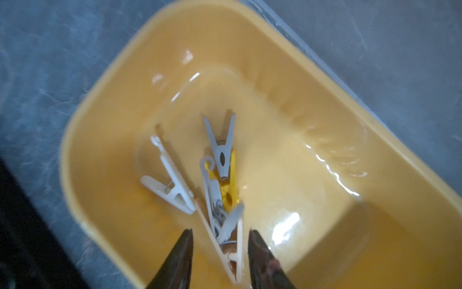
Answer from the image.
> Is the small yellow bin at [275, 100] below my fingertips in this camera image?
no
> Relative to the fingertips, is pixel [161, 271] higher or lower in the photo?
lower
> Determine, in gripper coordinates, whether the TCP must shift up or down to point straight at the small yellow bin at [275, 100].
up
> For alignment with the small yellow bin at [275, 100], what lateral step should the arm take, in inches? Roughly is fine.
right by 2 inches
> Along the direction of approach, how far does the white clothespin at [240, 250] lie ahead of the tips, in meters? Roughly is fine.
0.03 meters
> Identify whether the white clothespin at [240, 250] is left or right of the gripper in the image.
right
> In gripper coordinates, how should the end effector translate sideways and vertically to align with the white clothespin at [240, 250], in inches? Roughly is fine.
right by 1 inch, down by 2 inches
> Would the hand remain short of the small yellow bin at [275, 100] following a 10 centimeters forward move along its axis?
no
